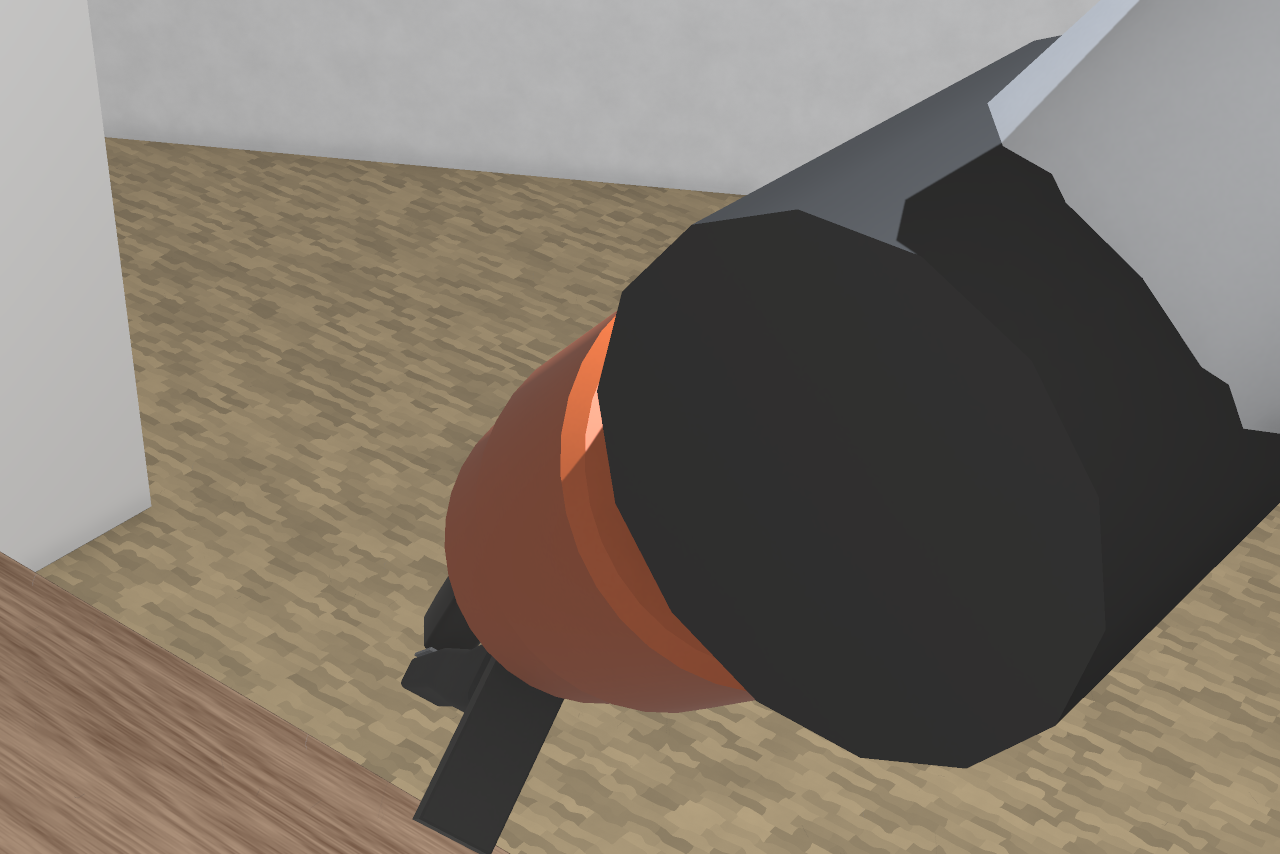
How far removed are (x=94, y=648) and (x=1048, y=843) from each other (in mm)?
1216

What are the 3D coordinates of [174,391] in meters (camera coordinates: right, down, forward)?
(-0.607, -0.046, 2.632)

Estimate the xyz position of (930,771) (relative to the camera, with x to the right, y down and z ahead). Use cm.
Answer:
(29.5, 35.0, 204.9)

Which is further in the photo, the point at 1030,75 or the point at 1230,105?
the point at 1030,75

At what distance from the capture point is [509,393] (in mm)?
2649

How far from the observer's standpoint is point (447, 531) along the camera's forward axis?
0.390 m

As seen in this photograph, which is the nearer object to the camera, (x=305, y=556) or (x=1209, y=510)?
(x=1209, y=510)

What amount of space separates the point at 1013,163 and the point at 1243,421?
0.131ft

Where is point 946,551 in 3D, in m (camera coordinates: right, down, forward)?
(0.034, 0.014, 0.225)

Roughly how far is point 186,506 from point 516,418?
7.000 ft

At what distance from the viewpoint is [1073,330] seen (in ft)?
0.697

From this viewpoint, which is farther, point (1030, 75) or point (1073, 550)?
point (1030, 75)

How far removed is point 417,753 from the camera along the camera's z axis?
205.3cm

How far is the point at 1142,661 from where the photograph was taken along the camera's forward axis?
220.8 cm

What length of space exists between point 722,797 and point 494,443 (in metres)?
1.699

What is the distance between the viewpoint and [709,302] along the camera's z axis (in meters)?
0.233

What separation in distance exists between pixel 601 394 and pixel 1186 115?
7.8 cm

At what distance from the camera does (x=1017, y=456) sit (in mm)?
213

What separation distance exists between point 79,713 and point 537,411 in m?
0.682

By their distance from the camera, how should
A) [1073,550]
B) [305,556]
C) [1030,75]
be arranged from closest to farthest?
1. [1073,550]
2. [1030,75]
3. [305,556]

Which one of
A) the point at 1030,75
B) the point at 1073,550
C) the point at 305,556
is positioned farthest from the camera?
the point at 305,556

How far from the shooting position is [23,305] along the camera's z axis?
2140 millimetres

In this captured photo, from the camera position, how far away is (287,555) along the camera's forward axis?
2.334 metres
